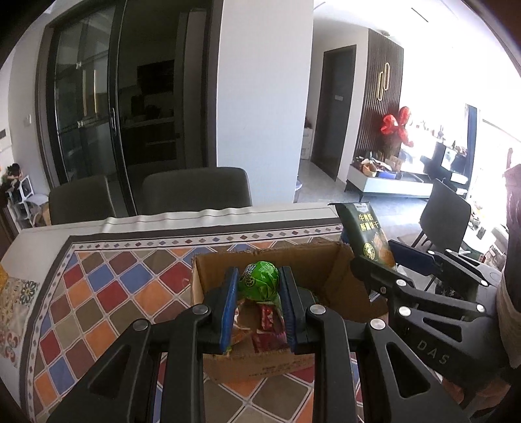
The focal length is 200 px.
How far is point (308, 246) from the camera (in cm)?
28.3
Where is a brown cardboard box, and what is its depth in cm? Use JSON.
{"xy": [321, 269], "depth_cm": 31.6}
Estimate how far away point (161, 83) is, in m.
2.323
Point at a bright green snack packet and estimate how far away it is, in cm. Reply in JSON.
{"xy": [259, 279], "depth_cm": 11.0}
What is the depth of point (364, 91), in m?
1.741
